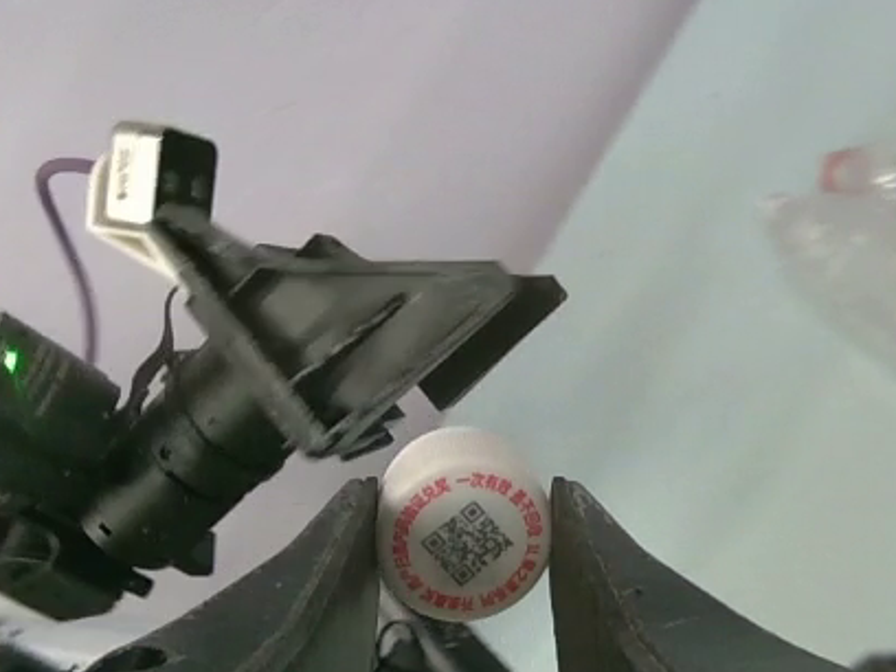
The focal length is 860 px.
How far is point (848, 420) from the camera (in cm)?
46.9
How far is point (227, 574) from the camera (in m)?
0.86
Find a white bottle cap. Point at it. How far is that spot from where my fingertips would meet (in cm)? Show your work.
Where the fingertips would meet: pixel (466, 500), depth ≈ 14.9 cm
White bottle cap: pixel (466, 508), depth ≈ 13.4 cm
Ahead = object depth - fingertip depth = 13.4 - 14.9 = -1.5 cm
Right of the fingertips ≈ 0.0 cm
Down from the fingertips ≈ 0.0 cm
Total distance = sqrt(ahead^2 + right^2 + down^2) = sqrt((-1.5)^2 + 0.0^2 + 0.0^2) = 1.5 cm
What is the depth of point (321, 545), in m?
0.11
